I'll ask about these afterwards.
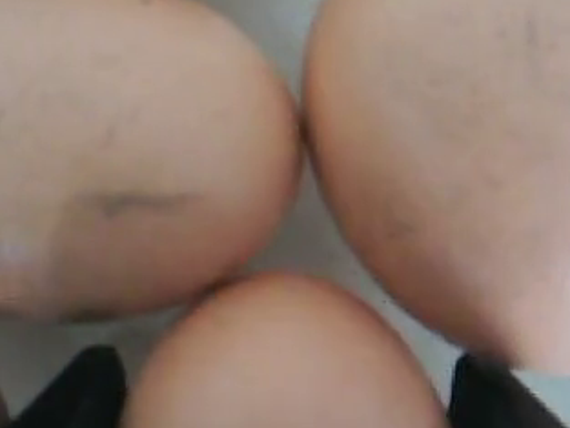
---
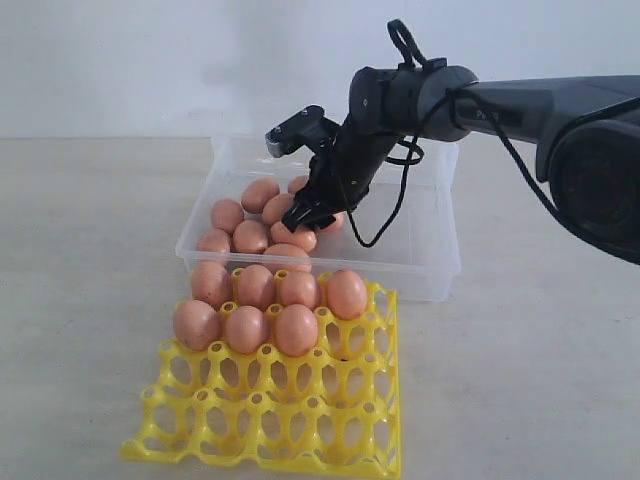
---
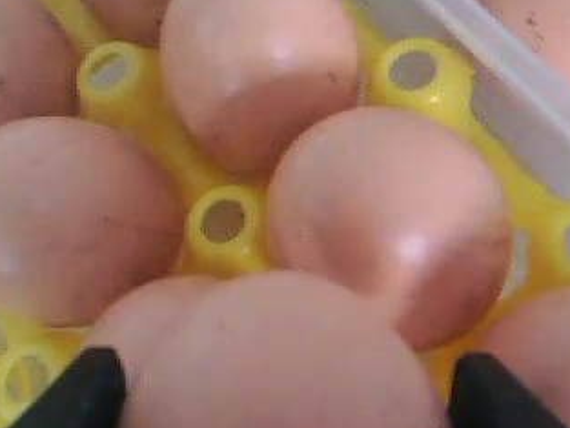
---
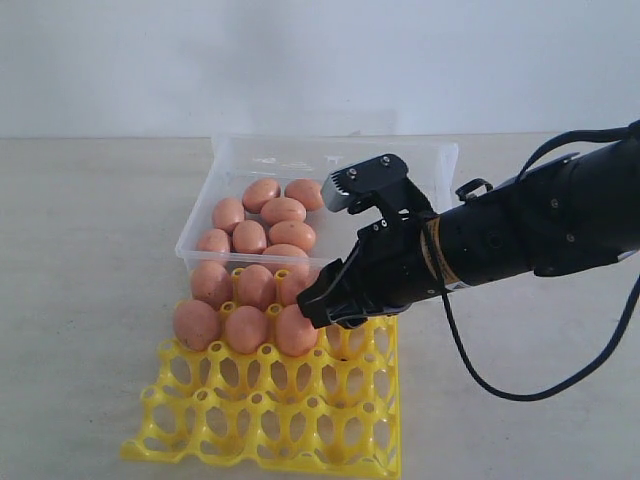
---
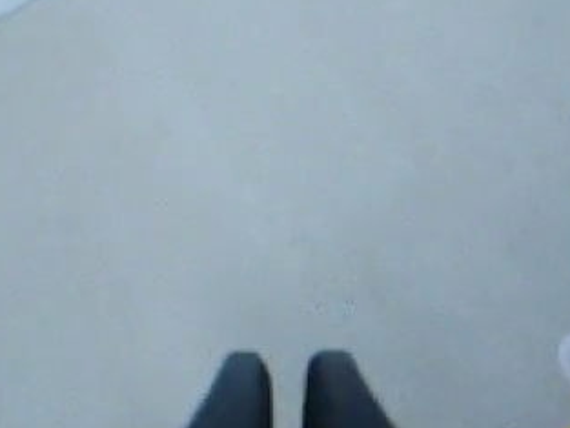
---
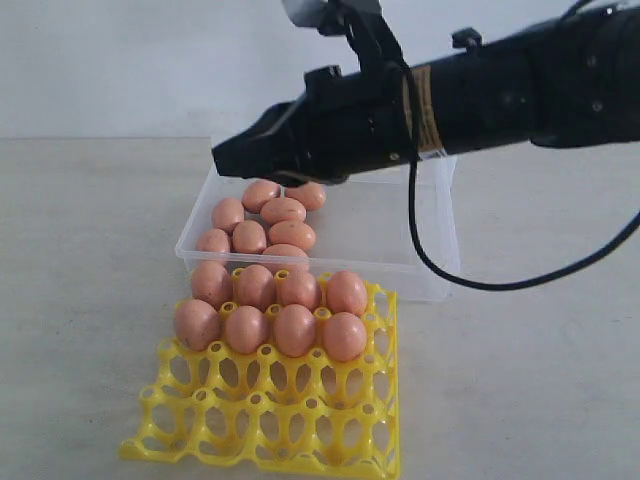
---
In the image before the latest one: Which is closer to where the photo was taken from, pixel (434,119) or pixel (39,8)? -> pixel (434,119)
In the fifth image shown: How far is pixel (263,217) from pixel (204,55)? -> 0.183 metres
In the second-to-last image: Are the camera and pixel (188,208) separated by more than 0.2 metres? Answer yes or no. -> yes
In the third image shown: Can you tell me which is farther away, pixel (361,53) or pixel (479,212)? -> pixel (361,53)
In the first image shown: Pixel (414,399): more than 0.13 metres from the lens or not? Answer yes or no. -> no
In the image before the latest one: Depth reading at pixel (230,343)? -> 0.457 metres
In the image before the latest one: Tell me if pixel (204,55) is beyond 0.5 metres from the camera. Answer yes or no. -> yes
